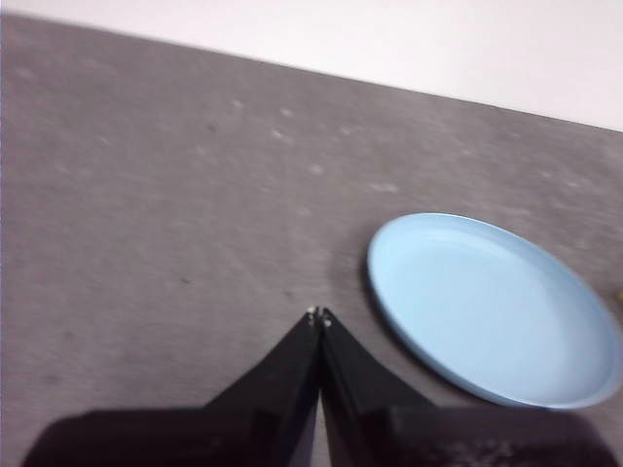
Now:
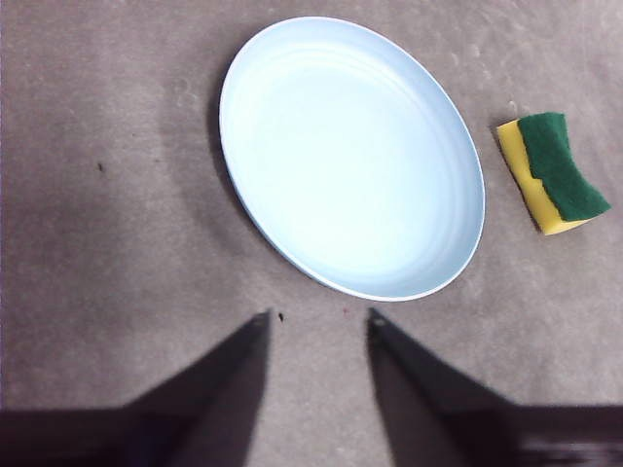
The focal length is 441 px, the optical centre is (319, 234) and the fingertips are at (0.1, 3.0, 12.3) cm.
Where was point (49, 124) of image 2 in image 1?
[259, 268]
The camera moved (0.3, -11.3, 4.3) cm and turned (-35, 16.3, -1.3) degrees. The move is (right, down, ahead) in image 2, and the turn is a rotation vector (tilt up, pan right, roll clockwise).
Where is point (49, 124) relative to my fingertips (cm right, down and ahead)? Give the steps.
Same point in image 1: (259, 268)
Lens distortion: small
With the camera's turn undone = (259, 268) rotated by (35, -16.3, 1.3) degrees = (98, -44)
Disparity in y = -44 - 124 = -168 px
Pixels from centre = -44 - 234 = -278 px
Depth = (focal length * move down - pixels from centre * move ahead) / disparity = (441 * (-11.3) - (-278) * 4.3) / (-168) = (-4983.3 - (-1195.4)) / (-168) = -3787.9 / (-168) = 22.5 cm
Right of the camera = (x - centre x) * depth / focal length = (49 - 319) * 22.5 / 441 = -13.8 cm
Down from the camera = (y - centre y) * depth / focal length = (124 - 234) * 22.5 / 441 = -5.6 cm
From the fingertips = (right, down, depth) - fingertips = (-13.8, -5.6, 22.5) - (0.1, 3.0, 12.3) = (-13.9, -8.6, 10.2) cm
Between the fingers? no
